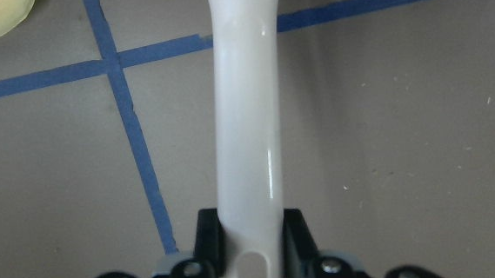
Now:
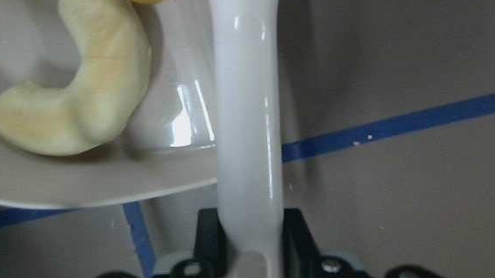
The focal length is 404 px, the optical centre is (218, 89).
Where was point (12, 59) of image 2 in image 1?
out of view
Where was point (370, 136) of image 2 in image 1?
out of view
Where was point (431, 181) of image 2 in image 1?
[12, 138]
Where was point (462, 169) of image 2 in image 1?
[34, 130]
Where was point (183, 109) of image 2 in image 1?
out of view
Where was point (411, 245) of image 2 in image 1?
[7, 187]
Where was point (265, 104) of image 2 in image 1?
moved
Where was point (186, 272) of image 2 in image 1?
on the gripper
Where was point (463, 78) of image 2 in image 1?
[19, 57]
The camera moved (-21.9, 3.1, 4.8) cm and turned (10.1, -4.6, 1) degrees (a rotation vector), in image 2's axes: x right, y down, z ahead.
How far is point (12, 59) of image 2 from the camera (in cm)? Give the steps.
Same point in image 1: out of view, so can't triangulate
Estimated depth ≈ 22.2 cm
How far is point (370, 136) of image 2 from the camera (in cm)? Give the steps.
Same point in image 1: out of view, so can't triangulate
Estimated depth ≈ 20.9 cm
